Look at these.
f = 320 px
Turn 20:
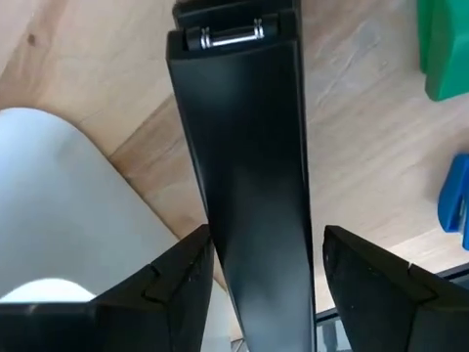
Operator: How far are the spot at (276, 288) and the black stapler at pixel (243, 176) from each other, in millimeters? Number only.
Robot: 49
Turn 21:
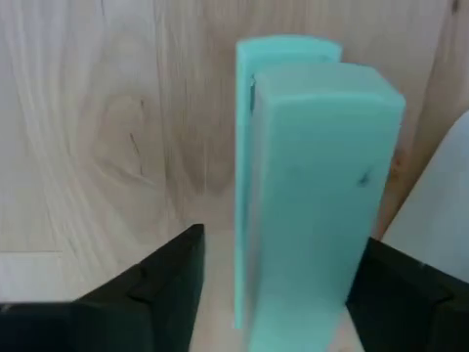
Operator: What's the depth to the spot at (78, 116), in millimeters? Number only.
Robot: 108
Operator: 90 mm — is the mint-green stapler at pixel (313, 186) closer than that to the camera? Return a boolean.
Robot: true
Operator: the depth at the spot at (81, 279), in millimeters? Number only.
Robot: 138
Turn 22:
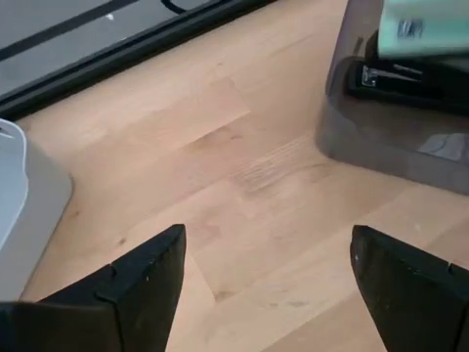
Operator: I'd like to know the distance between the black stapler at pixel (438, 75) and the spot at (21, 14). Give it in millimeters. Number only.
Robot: 1823
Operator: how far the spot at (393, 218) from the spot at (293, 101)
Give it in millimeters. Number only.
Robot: 144
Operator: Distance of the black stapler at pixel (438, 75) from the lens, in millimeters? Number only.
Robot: 262
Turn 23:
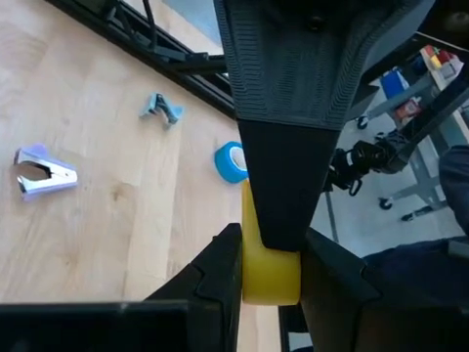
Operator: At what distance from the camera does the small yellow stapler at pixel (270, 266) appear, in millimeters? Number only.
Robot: 92
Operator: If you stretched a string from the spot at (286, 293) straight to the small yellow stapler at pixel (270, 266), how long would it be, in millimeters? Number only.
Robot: 10
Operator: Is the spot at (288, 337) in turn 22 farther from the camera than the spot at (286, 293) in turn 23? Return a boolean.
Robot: true
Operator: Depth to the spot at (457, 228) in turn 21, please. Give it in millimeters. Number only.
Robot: 91
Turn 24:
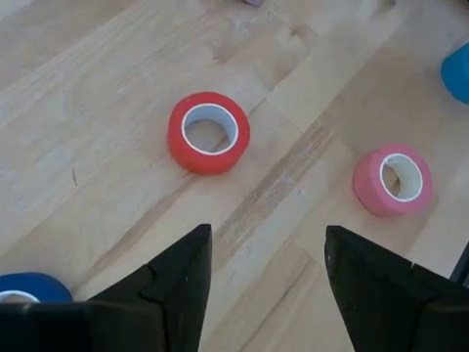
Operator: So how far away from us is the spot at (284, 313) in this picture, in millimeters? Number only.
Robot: 238
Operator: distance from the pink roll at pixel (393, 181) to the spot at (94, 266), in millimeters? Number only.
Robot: 260
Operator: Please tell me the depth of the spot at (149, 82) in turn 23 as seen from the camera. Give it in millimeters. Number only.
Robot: 459
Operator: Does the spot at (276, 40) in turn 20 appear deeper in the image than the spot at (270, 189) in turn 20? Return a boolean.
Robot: false
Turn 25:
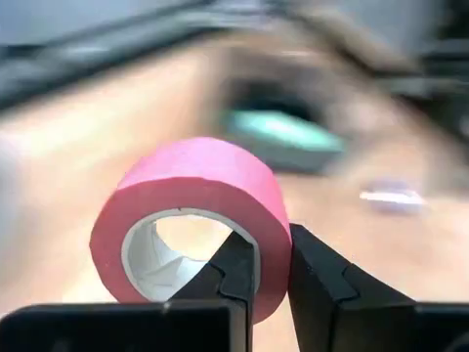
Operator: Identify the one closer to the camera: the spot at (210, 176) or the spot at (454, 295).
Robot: spot at (210, 176)
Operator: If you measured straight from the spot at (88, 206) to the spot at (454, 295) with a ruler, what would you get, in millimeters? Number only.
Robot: 449
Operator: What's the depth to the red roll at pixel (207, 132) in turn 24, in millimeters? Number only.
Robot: 262
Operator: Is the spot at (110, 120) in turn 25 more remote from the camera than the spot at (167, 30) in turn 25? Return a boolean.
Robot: false
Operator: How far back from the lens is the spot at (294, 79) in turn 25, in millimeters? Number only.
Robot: 483
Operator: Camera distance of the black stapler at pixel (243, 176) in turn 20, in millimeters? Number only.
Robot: 82
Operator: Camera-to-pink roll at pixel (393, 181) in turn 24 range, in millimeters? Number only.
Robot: 290
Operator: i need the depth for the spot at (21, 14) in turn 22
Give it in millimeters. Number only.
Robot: 1484
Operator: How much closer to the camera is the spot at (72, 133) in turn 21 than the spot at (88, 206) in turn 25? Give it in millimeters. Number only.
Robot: 209
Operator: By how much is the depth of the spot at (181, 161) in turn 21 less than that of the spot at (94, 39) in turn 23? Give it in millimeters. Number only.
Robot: 303
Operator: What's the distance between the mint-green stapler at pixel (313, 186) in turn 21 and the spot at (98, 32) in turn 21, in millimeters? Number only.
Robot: 81
